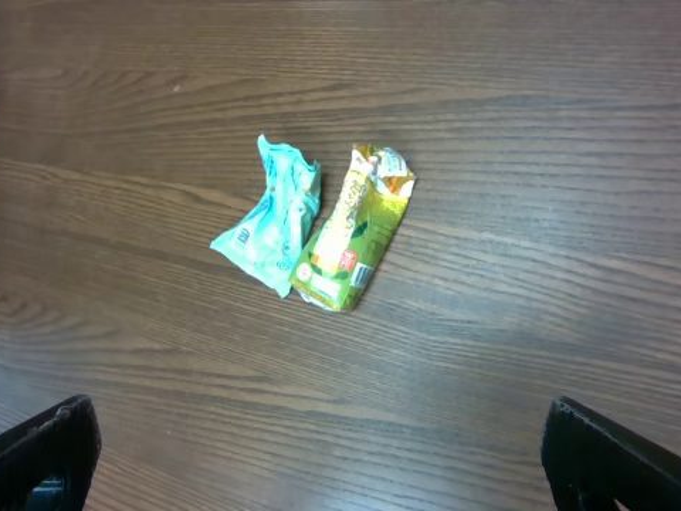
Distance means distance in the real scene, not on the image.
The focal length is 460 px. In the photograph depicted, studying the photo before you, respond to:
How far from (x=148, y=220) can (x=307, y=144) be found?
0.629ft

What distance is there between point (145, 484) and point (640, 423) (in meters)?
0.438

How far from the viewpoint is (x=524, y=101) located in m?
0.386

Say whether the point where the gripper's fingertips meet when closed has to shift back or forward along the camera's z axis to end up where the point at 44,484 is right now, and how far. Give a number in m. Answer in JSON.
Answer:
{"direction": "back", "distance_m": 0.018}

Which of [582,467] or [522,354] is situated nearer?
[582,467]

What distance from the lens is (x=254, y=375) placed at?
1.404ft

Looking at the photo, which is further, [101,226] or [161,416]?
[101,226]

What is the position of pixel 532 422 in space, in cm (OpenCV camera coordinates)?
(14.7, 12.8, 35.8)

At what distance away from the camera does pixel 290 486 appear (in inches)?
16.01

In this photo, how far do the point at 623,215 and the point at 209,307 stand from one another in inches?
14.38

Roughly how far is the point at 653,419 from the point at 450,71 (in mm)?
313

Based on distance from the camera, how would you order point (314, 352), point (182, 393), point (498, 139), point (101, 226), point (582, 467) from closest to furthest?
1. point (582, 467)
2. point (498, 139)
3. point (314, 352)
4. point (182, 393)
5. point (101, 226)

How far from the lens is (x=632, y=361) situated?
34.5cm

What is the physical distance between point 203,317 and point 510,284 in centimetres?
28.4

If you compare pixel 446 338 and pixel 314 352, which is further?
pixel 314 352

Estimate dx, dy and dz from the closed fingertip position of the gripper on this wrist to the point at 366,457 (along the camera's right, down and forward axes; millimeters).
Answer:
(27, 137, 296)

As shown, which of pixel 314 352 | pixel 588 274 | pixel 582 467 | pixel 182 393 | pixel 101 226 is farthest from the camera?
pixel 101 226

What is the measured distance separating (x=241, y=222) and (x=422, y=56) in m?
0.220

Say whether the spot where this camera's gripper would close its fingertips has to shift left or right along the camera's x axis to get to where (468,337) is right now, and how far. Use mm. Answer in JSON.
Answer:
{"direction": "right", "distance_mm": 108}

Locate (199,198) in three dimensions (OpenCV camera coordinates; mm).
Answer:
(-145, -59, 466)

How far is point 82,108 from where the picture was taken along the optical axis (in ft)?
1.726

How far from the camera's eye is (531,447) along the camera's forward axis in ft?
1.170

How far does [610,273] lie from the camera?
1.164 feet

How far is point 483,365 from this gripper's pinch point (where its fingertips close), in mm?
307

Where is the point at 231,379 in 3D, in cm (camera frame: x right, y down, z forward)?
(-10.4, 11.8, 43.4)

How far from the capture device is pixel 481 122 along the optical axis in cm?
39.4

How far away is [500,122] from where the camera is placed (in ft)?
1.278
